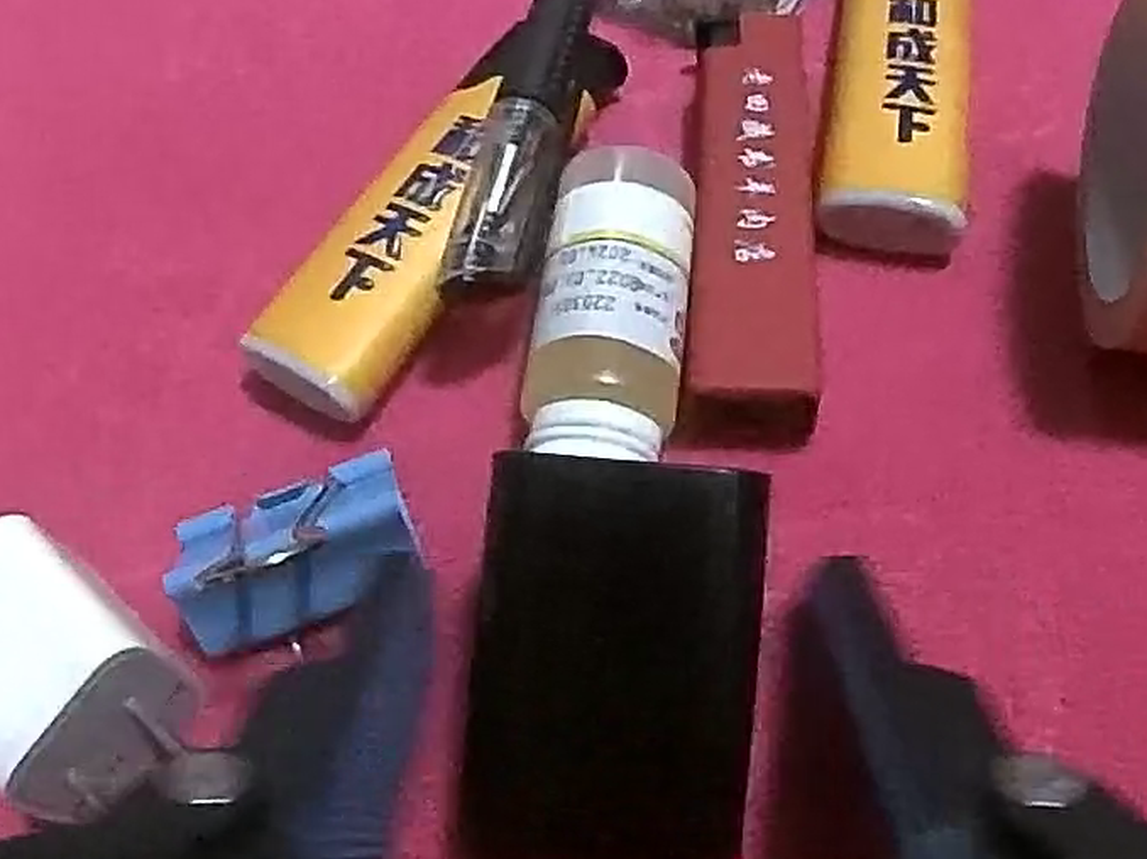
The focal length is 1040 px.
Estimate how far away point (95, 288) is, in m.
0.168
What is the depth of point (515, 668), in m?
0.102
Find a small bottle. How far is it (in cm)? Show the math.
Pixel: (603, 379)
Edge pixels: (541, 294), (685, 309)
Apparent size = sqrt((685 - 541)^2 + (309 - 294)^2) = 145 px
Real size: about 1.9 cm
Distance from the camera = focal length * real size / apparent size = 1040 * 1.9 / 145 = 13.6 cm
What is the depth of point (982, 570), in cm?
12.7
